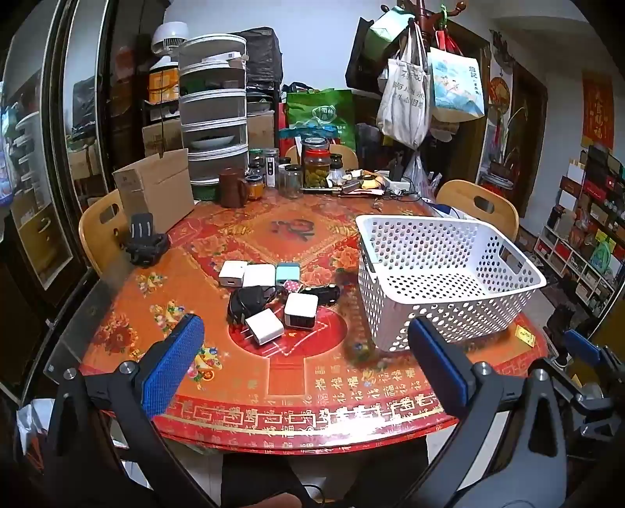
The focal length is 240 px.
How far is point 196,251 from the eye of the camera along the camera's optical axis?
20.77 inches

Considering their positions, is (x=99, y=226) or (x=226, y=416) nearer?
(x=226, y=416)

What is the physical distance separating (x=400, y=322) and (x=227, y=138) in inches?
30.43

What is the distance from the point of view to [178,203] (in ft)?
2.089

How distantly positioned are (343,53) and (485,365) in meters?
1.857

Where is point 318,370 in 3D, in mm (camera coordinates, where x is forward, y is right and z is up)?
(295, 18, -169)

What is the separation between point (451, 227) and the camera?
41.1 centimetres

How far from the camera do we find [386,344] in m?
0.291

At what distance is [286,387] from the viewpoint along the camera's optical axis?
0.272 metres

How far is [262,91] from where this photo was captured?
104.6cm

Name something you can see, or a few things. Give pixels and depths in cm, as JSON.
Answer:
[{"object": "round table", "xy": [250, 391], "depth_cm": 26.4}, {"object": "cardboard box", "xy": [156, 192], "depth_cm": 53.4}, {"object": "teal charger", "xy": [288, 272], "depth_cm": 42.4}, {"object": "white cube charger", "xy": [300, 310], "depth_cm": 34.5}, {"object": "white plug adapter", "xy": [264, 326], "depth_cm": 32.4}]

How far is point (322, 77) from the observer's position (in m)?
1.350

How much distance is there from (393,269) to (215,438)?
1.363ft

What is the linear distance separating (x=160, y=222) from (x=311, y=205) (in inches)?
18.08

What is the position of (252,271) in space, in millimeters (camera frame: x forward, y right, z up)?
(419, -94, -46)

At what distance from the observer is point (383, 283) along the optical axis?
255 millimetres

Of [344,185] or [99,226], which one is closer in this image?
[99,226]

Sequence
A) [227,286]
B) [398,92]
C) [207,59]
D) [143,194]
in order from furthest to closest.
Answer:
1. [398,92]
2. [207,59]
3. [143,194]
4. [227,286]
